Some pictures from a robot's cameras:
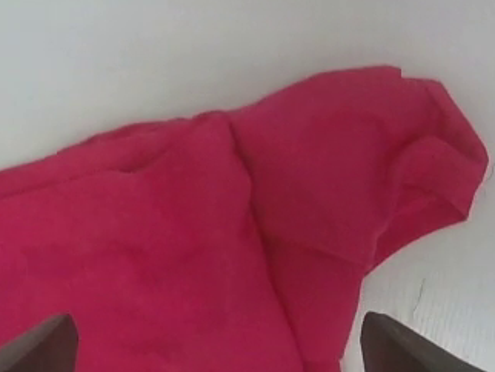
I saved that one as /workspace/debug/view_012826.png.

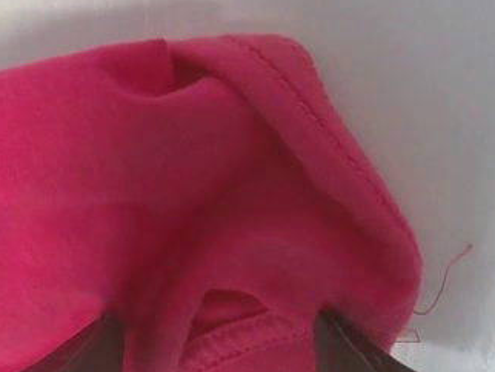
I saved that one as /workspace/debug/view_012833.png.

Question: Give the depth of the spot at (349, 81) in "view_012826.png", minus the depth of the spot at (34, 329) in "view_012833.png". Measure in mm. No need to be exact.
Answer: 212 mm.

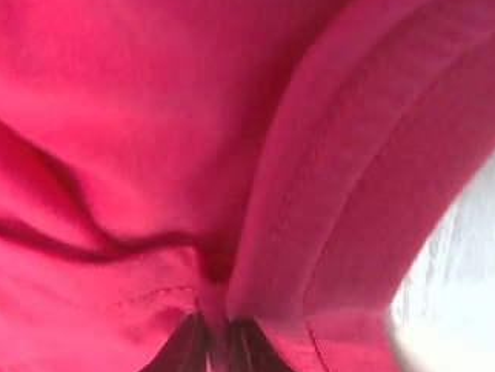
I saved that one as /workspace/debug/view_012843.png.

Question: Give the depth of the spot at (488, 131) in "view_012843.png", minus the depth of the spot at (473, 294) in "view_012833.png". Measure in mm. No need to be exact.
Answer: -41 mm.

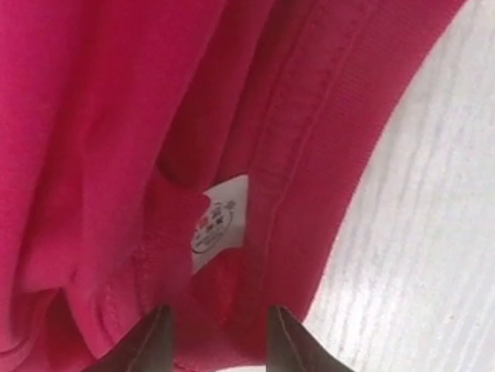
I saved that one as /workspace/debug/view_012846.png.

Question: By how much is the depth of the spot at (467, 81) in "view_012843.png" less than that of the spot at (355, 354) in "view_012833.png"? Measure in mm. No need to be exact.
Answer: 22 mm.

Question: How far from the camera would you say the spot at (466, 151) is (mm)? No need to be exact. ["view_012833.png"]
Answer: 124 mm.

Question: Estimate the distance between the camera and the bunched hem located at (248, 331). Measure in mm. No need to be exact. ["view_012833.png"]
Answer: 150 mm.

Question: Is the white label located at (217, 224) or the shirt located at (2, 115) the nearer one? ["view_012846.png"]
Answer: The shirt.

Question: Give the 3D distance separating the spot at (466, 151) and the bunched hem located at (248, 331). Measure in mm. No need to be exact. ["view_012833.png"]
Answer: 67 mm.

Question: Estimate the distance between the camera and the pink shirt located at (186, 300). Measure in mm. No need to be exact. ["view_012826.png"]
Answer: 379 mm.

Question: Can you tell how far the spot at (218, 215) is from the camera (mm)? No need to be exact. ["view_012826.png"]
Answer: 371 mm.

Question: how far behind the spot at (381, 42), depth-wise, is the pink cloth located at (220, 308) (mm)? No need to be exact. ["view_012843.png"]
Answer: 51 mm.

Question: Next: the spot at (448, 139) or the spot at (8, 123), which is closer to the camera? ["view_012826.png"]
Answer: The spot at (448, 139).

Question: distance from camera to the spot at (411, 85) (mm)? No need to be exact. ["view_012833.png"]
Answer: 124 mm.

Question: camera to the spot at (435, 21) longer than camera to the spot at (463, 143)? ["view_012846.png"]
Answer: No.

